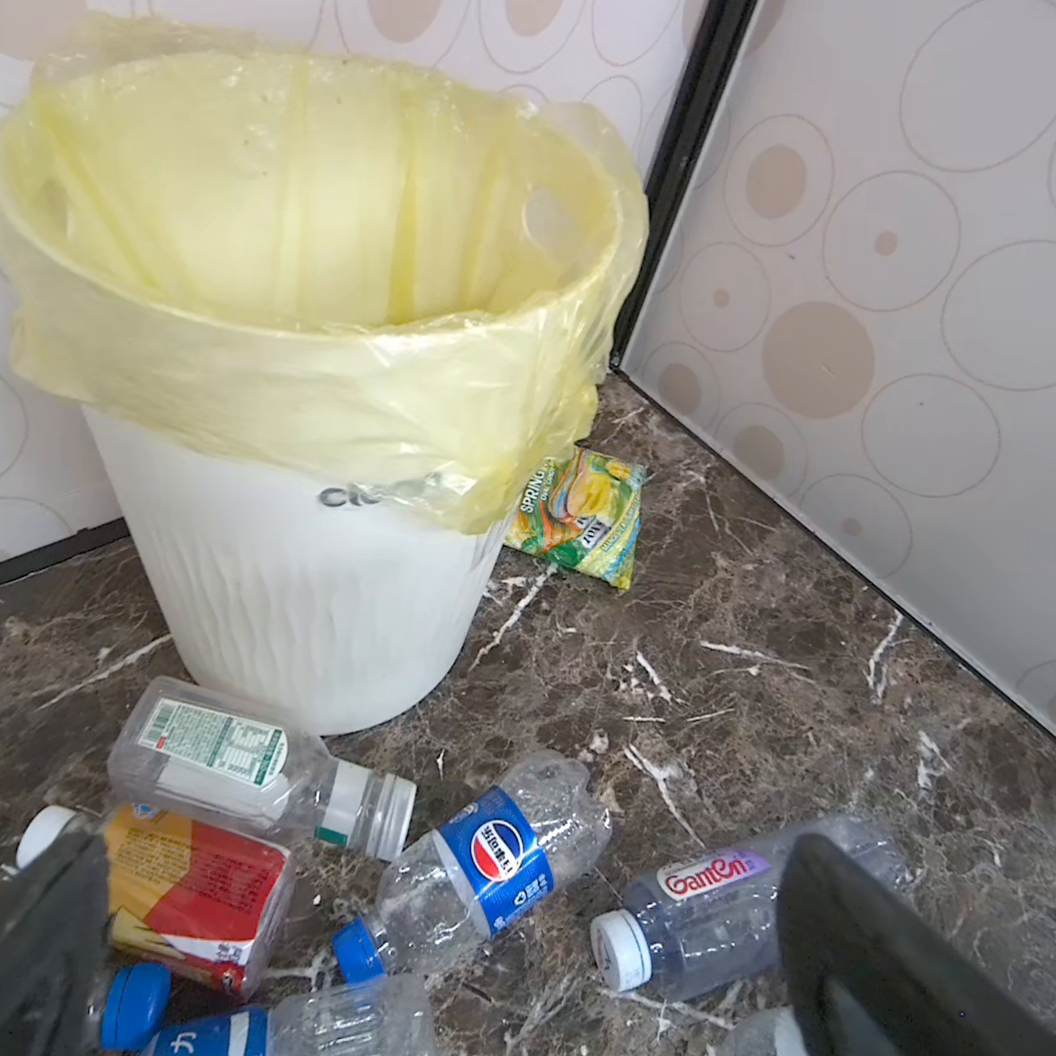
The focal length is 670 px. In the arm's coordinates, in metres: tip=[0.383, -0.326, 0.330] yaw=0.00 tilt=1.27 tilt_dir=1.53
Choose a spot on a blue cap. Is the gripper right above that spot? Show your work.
Blue cap: pixel (142, 987)
Going straight down, the gripper lands: below the picture
Error right in the picture ≈ -0.099 m
Error up in the picture ≈ 0.040 m
Picture right, in the arm's axes = (cos(yaw), sin(yaw)) = (cos(0.00), sin(0.00)) = (1.000, 0.000)
Picture up, in the arm's axes = (-sin(yaw), cos(yaw)) = (0.000, 1.000)
Move = error right × picture right + error up × picture up = -0.099 × (1.000, 0.000) + 0.040 × (0.000, 1.000) = (-0.099, 0.040) m
Target = tip + move = (0.383, -0.326) + (-0.099, 0.040) = (0.284, -0.286) m
Distance to move = √((-0.099)² + 0.040²) = 0.107 m
Lined up (within 0.02 m)? 0.107 ≥ 0.02, so no
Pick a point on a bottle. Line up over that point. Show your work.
Bottle: pixel (527, 837)
Going straight down, the gripper lands: below the picture
Error right in the picture ≈ 0.079 m
Error up in the picture ≈ 0.101 m
Picture right, in the arm's axes = (cos(yaw), sin(yaw)) = (cos(0.00), sin(0.00)) = (1.000, 0.000)
Picture up, in the arm's axes = (-sin(yaw), cos(yaw)) = (0.000, 1.000)
Move = error right × picture right + error up × picture up = 0.079 × (1.000, 0.000) + 0.101 × (0.000, 1.000) = (0.079, 0.101) m
Target = tip + move = (0.383, -0.326) + (0.079, 0.101) = (0.462, -0.225) m
Distance to move = √(0.079² + 0.101²) = 0.128 m
Lined up before the move (within 0.02 m)? 0.128 ≥ 0.02, so no
